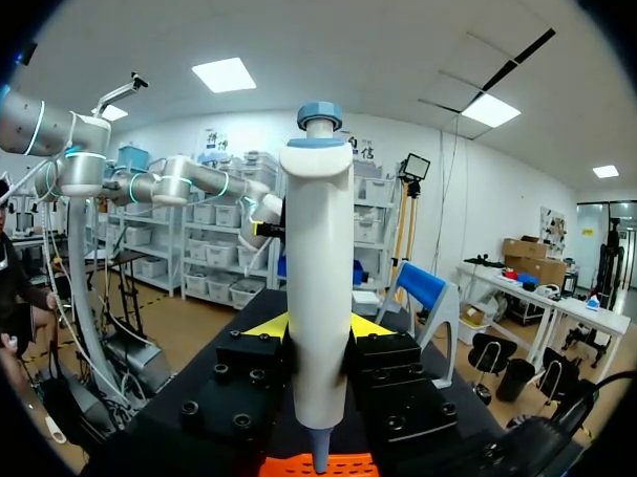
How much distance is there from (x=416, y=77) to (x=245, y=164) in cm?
201.0

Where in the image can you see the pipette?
(318,293)

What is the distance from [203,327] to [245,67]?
2.620 metres

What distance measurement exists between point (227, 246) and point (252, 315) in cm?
162.9

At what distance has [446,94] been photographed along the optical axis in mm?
1704

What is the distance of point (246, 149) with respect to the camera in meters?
2.701

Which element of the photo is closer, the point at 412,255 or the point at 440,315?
the point at 440,315

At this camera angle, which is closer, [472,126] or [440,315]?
[440,315]

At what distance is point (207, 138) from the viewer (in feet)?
8.912

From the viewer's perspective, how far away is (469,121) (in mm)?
2062

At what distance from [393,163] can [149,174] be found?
8.678 ft

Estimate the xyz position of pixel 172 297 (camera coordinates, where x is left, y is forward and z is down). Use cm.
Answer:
(184.9, 229.7, 75.2)

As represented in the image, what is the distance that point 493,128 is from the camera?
6.487ft

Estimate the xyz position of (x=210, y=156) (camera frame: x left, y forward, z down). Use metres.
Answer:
(1.531, 2.715, -1.151)

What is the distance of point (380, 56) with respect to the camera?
138.8 cm

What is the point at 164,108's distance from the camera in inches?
91.17

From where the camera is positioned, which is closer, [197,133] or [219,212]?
[219,212]

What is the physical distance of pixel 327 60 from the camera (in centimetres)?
156.2
